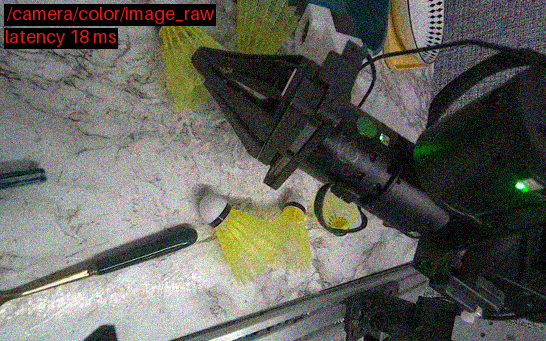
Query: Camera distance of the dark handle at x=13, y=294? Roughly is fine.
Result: 6 inches
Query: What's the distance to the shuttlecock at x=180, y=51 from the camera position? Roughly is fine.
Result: 8 inches
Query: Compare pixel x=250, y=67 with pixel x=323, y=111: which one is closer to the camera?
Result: Pixel x=323, y=111
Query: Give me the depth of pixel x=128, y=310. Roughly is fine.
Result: 8 inches
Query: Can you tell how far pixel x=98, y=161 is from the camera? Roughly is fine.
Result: 8 inches
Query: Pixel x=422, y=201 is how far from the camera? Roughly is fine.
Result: 7 inches
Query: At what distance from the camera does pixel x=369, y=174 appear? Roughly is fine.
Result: 7 inches
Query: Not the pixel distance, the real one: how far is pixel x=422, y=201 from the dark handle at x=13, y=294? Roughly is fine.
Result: 10 inches
